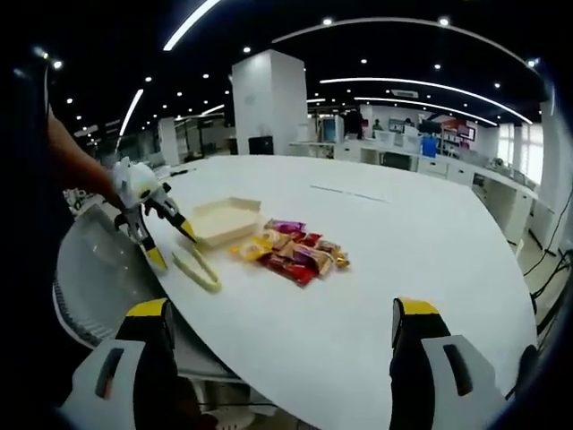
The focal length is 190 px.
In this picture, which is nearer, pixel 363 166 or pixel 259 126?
pixel 363 166

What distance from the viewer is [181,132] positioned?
497.3cm

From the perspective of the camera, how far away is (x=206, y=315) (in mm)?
220

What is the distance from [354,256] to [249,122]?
3444 mm

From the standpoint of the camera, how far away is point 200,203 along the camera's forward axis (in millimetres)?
613

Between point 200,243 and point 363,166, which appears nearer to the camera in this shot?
point 200,243

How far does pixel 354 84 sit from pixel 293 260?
6419 mm

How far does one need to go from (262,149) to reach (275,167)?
211.2cm

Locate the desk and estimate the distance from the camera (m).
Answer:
(403,242), 0.336 m

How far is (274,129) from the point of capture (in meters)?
2.891

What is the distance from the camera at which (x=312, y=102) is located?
219.04 inches

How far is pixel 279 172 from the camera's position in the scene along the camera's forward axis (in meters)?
0.945

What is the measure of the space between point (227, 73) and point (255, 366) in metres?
4.960

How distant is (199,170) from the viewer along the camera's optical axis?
4.124 ft

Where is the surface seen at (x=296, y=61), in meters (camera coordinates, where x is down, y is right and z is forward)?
(-3.079, 0.274, 2.740)

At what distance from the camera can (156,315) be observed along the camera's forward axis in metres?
0.072

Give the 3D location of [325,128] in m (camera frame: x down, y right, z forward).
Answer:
(-1.326, 0.624, 2.502)

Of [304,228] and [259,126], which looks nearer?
[304,228]
